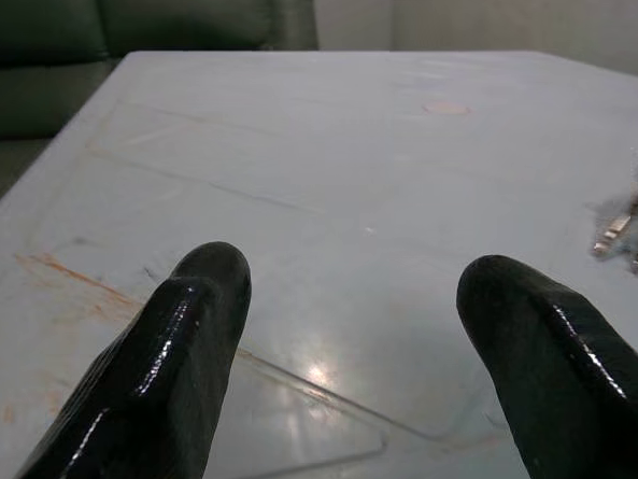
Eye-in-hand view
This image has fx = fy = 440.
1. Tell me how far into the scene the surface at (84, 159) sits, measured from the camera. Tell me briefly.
35.4 centimeters or so.
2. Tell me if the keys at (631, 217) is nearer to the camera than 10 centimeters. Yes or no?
no
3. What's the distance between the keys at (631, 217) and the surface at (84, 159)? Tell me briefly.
Straight line: 39.2 centimeters.
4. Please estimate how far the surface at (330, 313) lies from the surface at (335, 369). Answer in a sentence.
It comes to 3.2 centimeters.
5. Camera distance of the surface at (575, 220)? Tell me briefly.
Roughly 27.1 centimeters from the viewpoint.
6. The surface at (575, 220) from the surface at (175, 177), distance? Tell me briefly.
Close to 27.1 centimeters.
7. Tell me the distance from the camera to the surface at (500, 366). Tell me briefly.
Looks like 8.8 centimeters.
